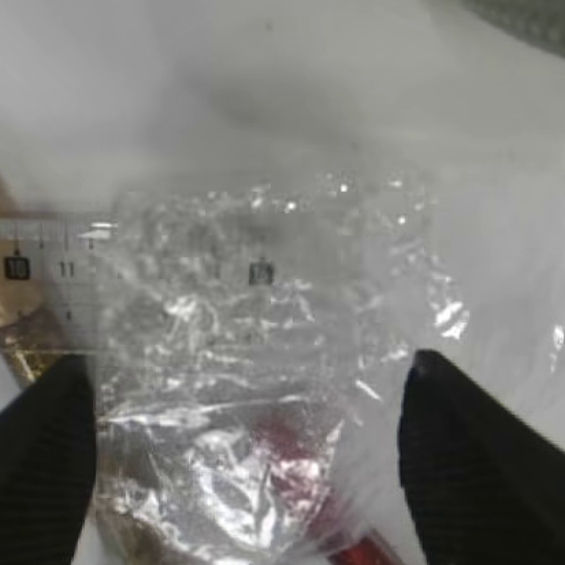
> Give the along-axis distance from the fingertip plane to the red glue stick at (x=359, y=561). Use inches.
roughly 1.1 in
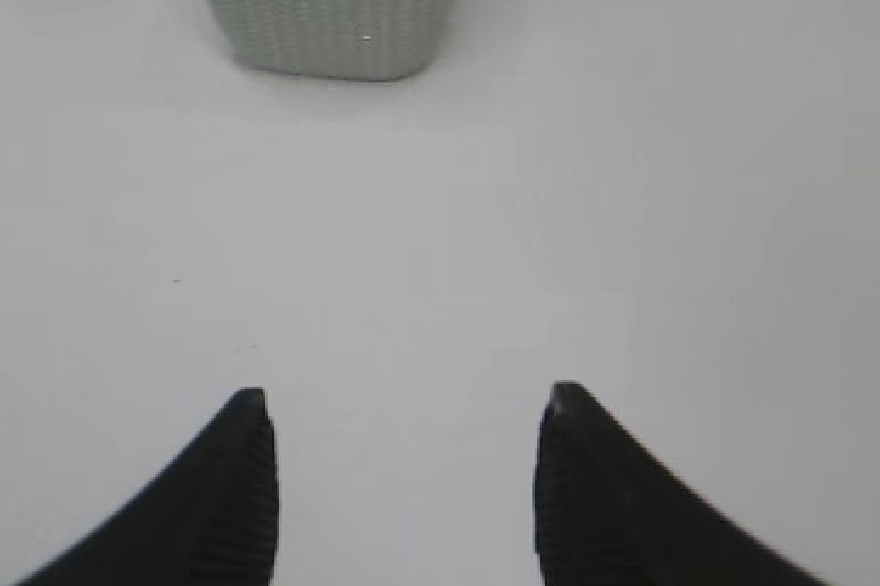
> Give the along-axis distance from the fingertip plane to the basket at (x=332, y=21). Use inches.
roughly 13.8 in
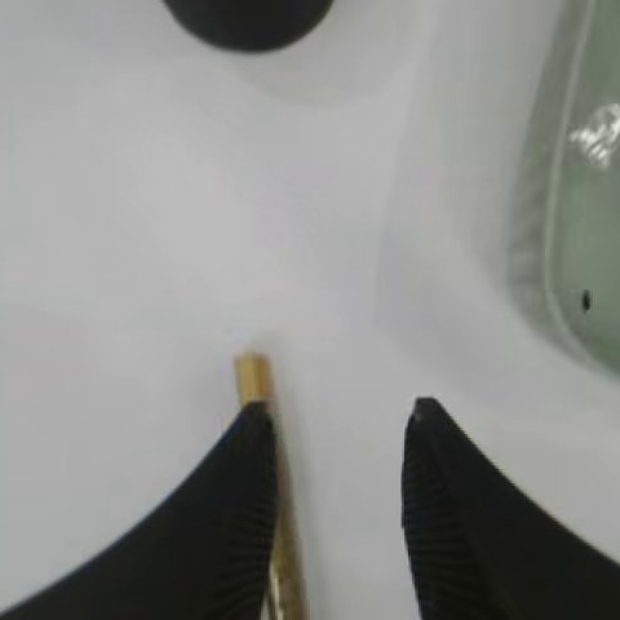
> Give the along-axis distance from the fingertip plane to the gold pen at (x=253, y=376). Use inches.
roughly 4.6 in
